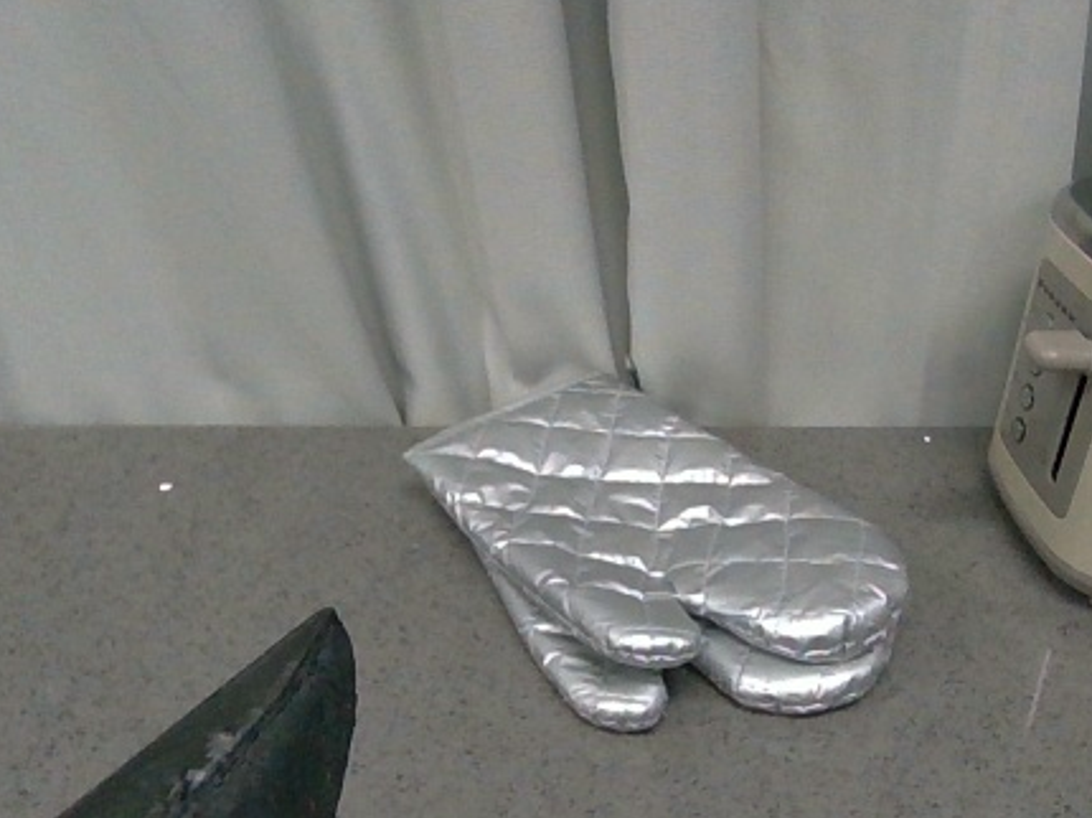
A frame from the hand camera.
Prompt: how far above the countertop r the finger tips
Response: 28.2 centimeters

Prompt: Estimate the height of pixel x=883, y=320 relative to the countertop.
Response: 8.1 centimeters

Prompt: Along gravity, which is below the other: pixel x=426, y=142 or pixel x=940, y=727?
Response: pixel x=940, y=727

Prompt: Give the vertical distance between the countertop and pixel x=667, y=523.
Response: 2.8 centimeters

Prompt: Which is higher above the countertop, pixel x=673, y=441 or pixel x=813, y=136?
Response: pixel x=813, y=136

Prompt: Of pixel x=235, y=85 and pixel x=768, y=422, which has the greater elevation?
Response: pixel x=235, y=85

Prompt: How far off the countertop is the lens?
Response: 35.1 centimeters

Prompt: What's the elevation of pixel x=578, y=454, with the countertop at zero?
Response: 3.5 centimeters

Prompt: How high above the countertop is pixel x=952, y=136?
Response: 20.0 centimeters

